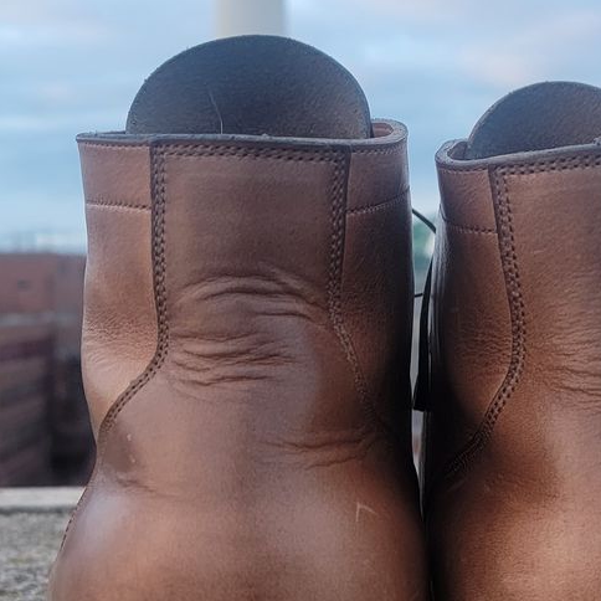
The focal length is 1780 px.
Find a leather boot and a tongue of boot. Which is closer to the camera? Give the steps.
Leather boot: at (248, 497), depth: about 36.7 cm
Tongue of boot: at (252, 93), depth: about 40.9 cm
Depths: 36.7 < 40.9
Closer: leather boot
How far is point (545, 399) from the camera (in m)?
0.38
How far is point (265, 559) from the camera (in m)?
0.36
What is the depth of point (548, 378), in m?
0.38
